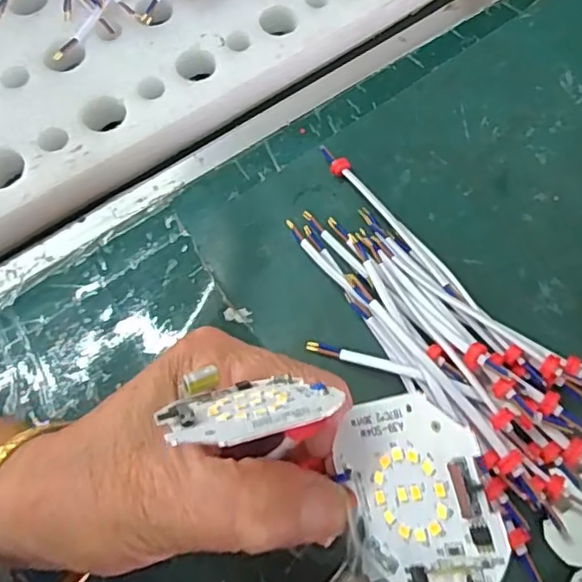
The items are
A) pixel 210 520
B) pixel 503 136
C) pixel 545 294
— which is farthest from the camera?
pixel 503 136

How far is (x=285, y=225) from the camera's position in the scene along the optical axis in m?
0.375

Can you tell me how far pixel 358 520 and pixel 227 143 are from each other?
27.8cm

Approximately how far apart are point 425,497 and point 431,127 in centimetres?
28.8

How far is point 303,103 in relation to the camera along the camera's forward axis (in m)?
0.406

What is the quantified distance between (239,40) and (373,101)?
0.350 feet

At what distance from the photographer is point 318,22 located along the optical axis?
1.286 ft

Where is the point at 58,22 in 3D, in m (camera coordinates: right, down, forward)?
(-0.167, -0.195, 0.394)

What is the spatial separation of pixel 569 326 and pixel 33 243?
13.02 inches

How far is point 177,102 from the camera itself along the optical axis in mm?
377

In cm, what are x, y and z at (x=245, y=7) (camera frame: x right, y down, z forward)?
(-3.4, -21.0, 39.5)

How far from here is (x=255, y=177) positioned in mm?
389

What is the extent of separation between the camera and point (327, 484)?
7.38 inches

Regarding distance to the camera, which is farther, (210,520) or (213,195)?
(213,195)

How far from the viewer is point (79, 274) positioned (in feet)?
1.223

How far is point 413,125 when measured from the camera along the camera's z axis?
0.395m

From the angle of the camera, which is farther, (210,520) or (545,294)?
(545,294)

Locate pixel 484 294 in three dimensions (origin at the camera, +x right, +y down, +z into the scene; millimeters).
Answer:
(118, -3, 356)

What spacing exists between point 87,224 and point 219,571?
208mm

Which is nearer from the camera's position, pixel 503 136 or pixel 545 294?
pixel 545 294

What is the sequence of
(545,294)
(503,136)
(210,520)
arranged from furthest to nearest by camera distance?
(503,136) → (545,294) → (210,520)

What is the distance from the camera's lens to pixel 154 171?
0.394m

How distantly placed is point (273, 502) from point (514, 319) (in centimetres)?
22.3
